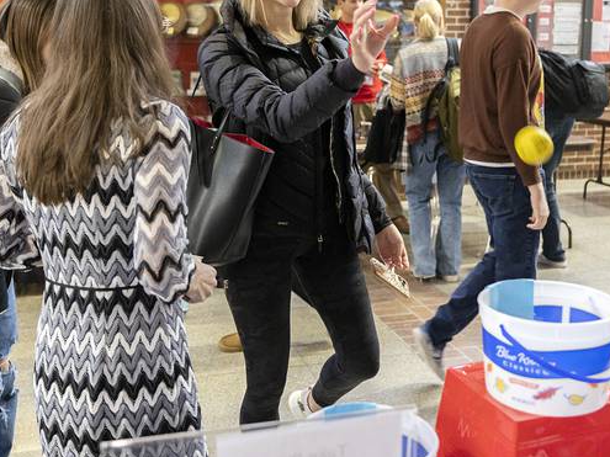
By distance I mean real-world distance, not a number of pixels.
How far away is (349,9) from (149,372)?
13.7ft

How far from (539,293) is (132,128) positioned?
2.50 ft

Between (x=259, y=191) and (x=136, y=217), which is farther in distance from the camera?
(x=259, y=191)

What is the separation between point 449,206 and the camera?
4.92m

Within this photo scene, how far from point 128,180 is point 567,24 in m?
7.48

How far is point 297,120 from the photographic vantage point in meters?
1.81

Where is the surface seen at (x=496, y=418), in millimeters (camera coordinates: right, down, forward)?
(264, 262, 1122)

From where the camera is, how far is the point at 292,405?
2784 millimetres

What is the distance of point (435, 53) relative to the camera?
464cm

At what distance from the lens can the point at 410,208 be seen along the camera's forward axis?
16.3ft

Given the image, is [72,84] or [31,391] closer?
[72,84]

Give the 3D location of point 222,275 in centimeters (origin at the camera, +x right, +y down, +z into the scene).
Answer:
(-22, 13, 214)

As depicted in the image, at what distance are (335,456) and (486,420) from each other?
0.36m

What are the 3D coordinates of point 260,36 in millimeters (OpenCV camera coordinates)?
(-115, -496, 2032)

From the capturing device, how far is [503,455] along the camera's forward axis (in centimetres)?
110

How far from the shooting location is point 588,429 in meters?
1.12

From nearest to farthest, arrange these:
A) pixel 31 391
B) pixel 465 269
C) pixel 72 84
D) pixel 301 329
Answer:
1. pixel 72 84
2. pixel 31 391
3. pixel 301 329
4. pixel 465 269

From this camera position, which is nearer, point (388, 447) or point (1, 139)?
point (388, 447)

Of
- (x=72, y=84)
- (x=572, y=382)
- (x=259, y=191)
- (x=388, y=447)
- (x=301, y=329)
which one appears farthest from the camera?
(x=301, y=329)

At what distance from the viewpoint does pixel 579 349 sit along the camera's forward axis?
1072 mm

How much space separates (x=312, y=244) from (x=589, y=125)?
7111 mm

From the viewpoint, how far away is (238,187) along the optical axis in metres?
1.95

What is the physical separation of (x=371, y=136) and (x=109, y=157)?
3.67 meters
